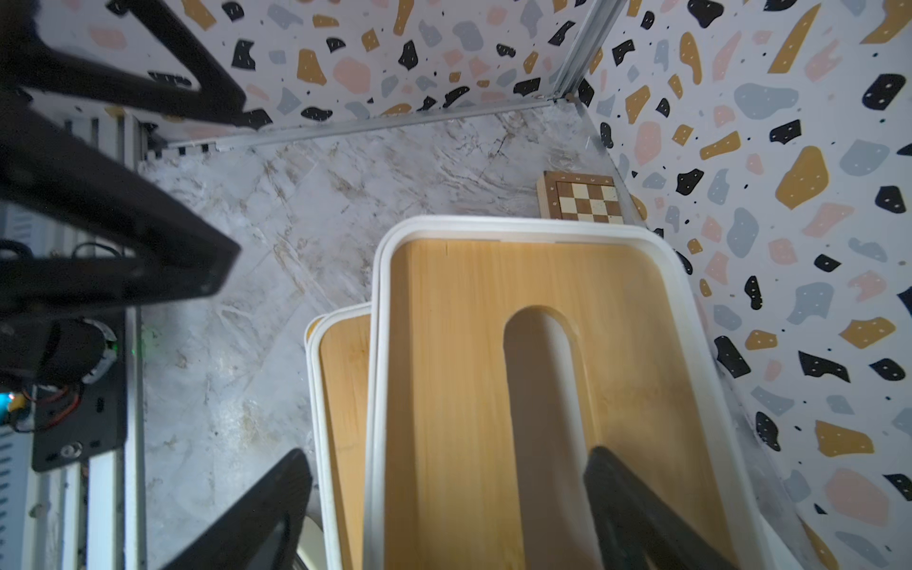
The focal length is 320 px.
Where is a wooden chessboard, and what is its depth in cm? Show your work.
Pixel: (574, 196)
Edges: (538, 194), (617, 199)
Size in the image = √((617 − 538)² + (199 − 194)²) = 79 px
True size ≈ 12.7 cm
Depth = focal length × true size ÷ size in the image = 320 × 12.7 ÷ 79 = 51.4 cm
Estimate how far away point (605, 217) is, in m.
0.486
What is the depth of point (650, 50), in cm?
48.2
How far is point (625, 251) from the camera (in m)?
0.128
